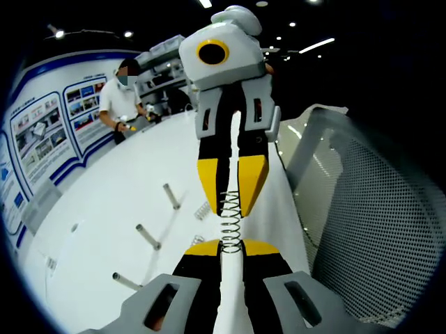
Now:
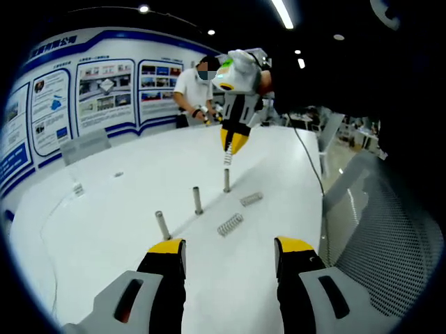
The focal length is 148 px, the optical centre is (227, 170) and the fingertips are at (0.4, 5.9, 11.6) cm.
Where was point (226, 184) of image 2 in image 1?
[172, 200]
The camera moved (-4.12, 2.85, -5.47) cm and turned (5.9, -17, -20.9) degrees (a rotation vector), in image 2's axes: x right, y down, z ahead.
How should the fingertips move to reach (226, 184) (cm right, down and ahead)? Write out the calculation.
Match in image 1: (172, 200)
Lens distortion: too large to triangulate
Depth ~ 34.4 cm
Right of the camera ~ -0.3 cm
Down from the camera ~ 3.1 cm
Offset = (right, down, depth) - fingertips = (-0.3, 3.1, 34.4) - (0.4, 5.9, 11.6) = (-0.7, -2.8, 22.8) cm
Is that point where the fingertips would close? no
